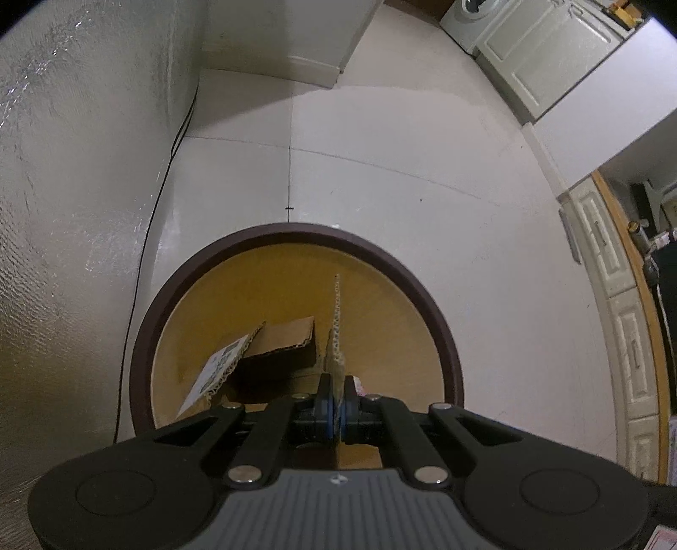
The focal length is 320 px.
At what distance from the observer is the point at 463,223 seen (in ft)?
2.40

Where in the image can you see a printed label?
(217, 371)

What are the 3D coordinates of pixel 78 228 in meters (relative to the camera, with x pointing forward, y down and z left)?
(0.211, -0.075, 0.239)

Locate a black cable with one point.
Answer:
[169,169]

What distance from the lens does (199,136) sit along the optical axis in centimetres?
52.7

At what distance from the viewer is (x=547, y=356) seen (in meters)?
0.71

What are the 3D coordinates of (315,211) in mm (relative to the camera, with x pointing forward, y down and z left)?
(571, -183, 41)

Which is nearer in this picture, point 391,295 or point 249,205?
point 391,295

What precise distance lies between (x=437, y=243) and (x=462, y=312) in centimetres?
16.1

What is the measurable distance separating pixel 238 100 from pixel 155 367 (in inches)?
26.84

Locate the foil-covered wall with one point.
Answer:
(64,169)

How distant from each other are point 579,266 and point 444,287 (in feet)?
2.72

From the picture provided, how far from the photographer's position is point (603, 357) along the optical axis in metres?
0.86

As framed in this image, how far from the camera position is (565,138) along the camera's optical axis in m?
1.00

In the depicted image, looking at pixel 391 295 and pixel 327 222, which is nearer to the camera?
pixel 391 295

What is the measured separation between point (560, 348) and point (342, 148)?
31.61 inches

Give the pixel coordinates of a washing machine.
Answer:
(470,17)

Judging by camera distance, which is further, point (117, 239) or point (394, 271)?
point (117, 239)

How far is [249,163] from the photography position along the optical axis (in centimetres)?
55.0

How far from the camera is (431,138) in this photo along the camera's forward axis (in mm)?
821

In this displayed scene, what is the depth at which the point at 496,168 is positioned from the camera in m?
0.93
